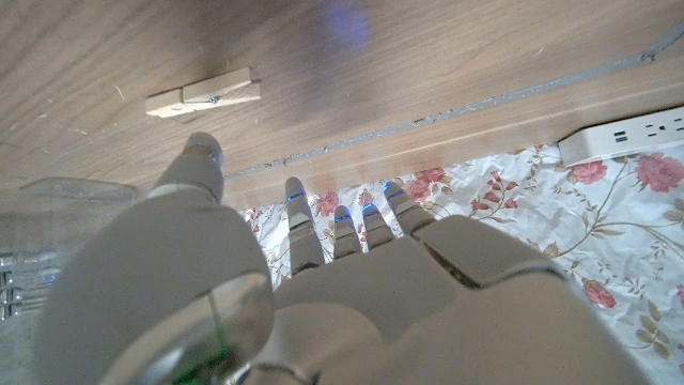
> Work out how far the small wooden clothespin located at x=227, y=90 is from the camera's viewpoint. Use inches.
6.3 in
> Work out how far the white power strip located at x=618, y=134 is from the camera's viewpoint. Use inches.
14.1 in
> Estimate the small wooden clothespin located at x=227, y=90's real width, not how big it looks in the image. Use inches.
0.7 in
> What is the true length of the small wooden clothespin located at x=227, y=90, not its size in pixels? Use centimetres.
7.7 cm
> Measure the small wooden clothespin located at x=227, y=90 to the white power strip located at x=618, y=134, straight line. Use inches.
21.0 in
